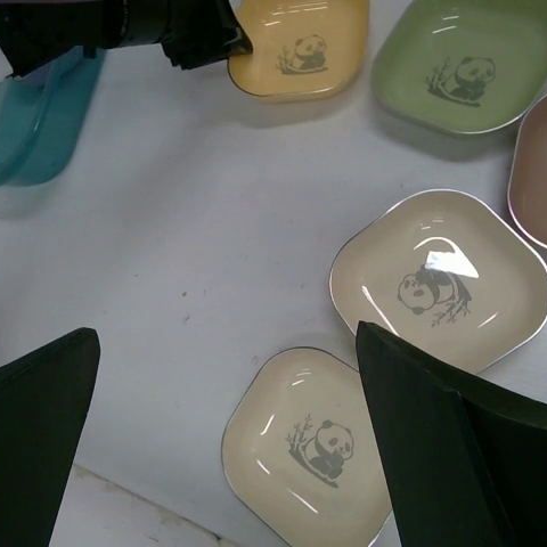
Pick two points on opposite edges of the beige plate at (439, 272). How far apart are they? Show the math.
Physical span ≈ 14.5 cm
Edges: (375, 222), (506, 354)
Span in the image = √((506 − 375)² + (354 − 222)²) = 186 px
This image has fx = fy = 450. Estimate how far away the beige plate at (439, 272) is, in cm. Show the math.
Distance from the camera = focal length × physical span / span in the image = 450 × 14.5 / 186 = 35.1 cm
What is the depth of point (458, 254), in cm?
37.5
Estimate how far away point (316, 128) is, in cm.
46.2
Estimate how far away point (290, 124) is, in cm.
47.6
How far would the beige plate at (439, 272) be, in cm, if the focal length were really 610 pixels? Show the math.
Distance from the camera = focal length × physical span / span in the image = 610 × 14.5 / 186 = 47.6 cm
